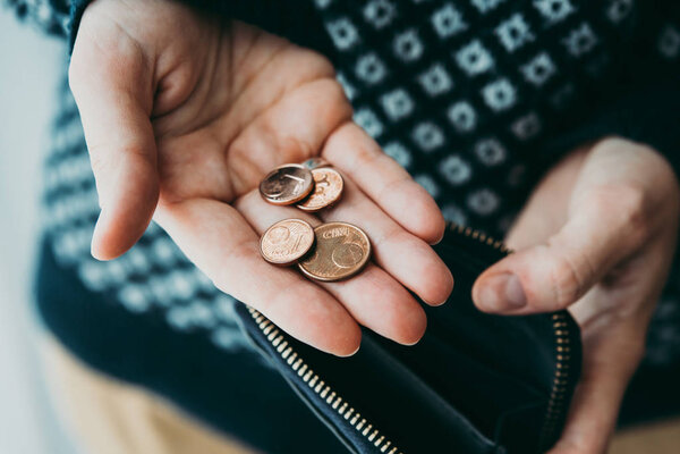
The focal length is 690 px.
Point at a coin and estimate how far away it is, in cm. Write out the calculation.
Pixel: (337, 252)
Endpoints: (304, 272), (365, 234)
Size in the image = sqrt((365 - 304)**2 + (272 - 234)**2) = 72 px
Actual size ~ 2.0 cm
Distance from the camera = focal length * actual size / size in the image = 690 * 2.0 / 72 = 19.2 cm
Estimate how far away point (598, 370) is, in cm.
23.3
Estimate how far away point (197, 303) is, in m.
0.280
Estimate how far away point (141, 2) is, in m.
0.219
